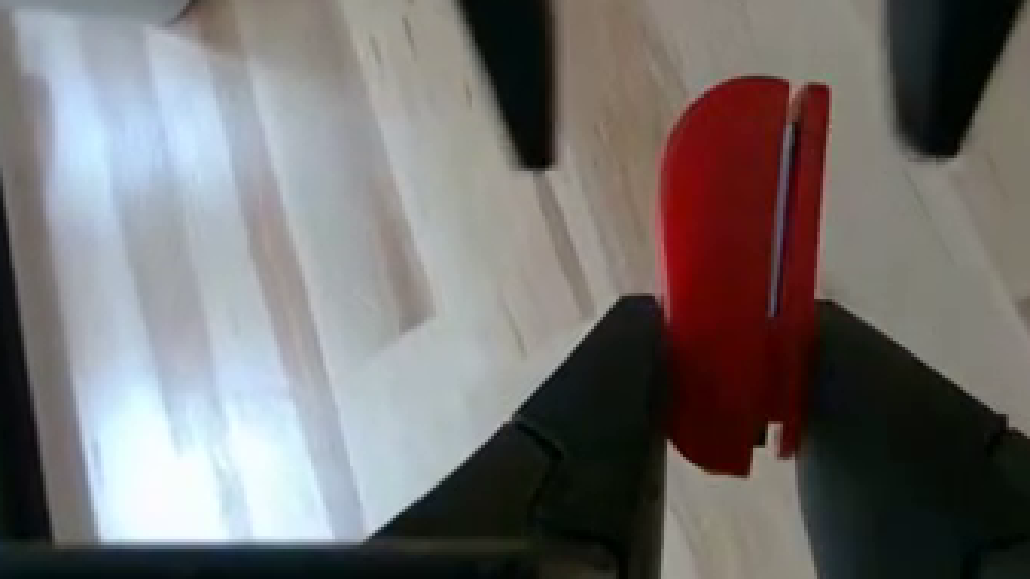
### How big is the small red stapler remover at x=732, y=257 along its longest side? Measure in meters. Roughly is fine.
Around 0.04 meters long.

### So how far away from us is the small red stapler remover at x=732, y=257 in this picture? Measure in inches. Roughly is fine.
Its depth is about 4 inches.

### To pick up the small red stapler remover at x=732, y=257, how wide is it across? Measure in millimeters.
15 millimeters wide.

